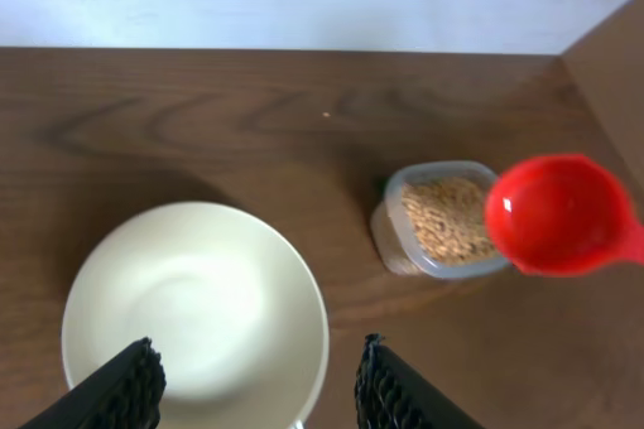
Operator: Hit the white bowl at [193, 279] from its right side, as seen in the image: would it move toward the picture's middle?
Robot: No
Operator: If the white bowl at [193, 279] slid sideways at a constant speed, which way, left or right, would get it out of the photo later?
Robot: Right
